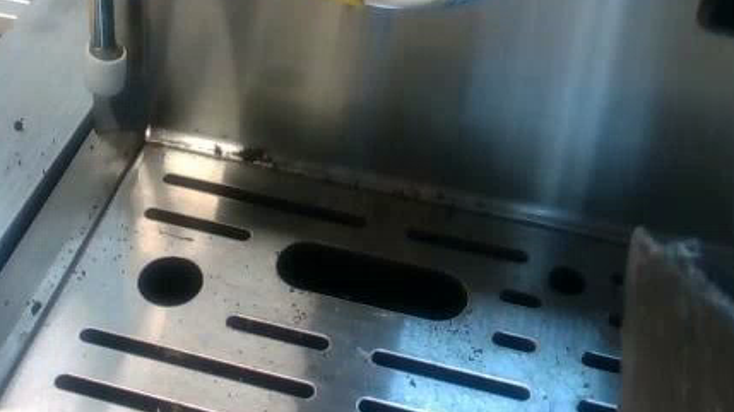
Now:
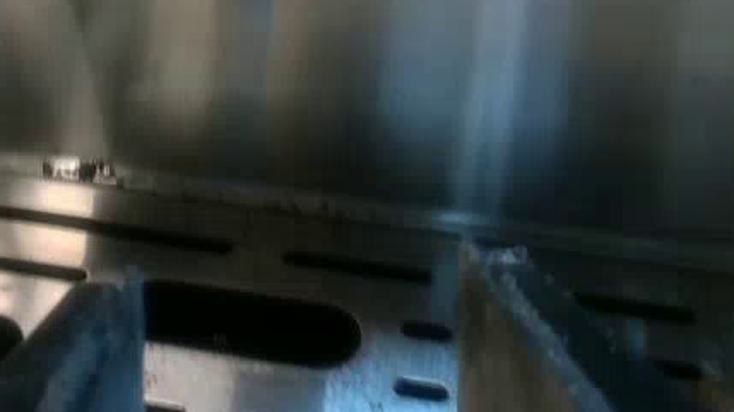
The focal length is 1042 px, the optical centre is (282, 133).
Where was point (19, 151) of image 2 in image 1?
[195, 134]
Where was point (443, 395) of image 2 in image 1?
[533, 348]
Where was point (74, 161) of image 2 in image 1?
[238, 146]
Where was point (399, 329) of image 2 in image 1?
[498, 294]
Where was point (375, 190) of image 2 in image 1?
[482, 186]
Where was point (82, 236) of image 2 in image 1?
[246, 205]
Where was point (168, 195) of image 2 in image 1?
[313, 179]
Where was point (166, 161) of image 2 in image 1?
[313, 151]
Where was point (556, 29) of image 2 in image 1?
[641, 66]
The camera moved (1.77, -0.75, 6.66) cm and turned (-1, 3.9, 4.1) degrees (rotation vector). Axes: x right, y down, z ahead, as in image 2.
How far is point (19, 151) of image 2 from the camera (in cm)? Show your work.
Same point in image 1: (195, 134)
Lens distortion: small
Corrected for the turn = (195, 134) rotated by (1, -3.9, -4.1) degrees = (123, 125)
Disparity in x = 123 - 19 = 104 px
Pixels from centre = 123 - 282 = -159 px
Depth = (focal length * move right - pixels from centre * move ahead) / disparity = (1042 * 1.77 - (-159) * 6.66) / 104 = (1844.34 - (-1058.94)) / 104 = 2903.28 / 104 = 27.9 cm
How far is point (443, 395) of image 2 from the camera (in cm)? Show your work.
Same point in image 1: (533, 348)
Lens distortion: small
Corrected for the turn = (533, 348) rotated by (1, -3.9, -4.1) degrees = (472, 311)
Disparity in y = 311 - 395 = -84 px
Pixels from centre = 311 - 133 = 178 px
Depth = (focal length * move down - pixels from centre * move ahead) / disparity = (1042 * (-0.75) - 178 * 6.66) / (-84) = (-781.5 - 1185.48) / (-84) = -1966.98 / (-84) = 23.4 cm
